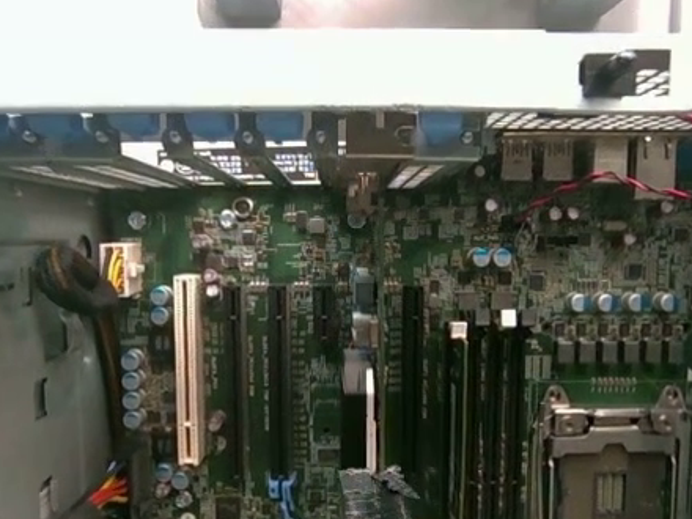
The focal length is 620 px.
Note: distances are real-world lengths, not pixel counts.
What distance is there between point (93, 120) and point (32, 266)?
78mm

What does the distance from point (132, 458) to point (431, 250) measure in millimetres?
163

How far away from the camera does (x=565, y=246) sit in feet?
0.920

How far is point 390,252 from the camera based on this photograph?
11.27 inches

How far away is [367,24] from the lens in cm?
29.7

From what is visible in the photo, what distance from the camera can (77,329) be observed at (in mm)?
244

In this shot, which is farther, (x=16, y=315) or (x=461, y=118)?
(x=16, y=315)

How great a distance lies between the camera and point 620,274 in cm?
28.7

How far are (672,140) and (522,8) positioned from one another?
0.319 feet

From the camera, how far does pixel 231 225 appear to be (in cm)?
28.5

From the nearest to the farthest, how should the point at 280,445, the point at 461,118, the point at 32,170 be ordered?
1. the point at 461,118
2. the point at 32,170
3. the point at 280,445

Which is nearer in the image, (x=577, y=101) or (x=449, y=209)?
(x=577, y=101)

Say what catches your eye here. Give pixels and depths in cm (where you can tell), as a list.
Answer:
- graphics card [371, 425]
- green motherboard [471, 307]: 28.4 cm

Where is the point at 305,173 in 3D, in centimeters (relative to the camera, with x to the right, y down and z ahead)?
(-1.7, -3.6, 26.2)

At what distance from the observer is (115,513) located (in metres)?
0.262

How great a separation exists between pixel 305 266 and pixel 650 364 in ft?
0.552

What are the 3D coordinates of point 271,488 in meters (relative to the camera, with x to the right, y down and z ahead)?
(-0.034, 0.105, 0.277)

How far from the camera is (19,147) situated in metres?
0.175
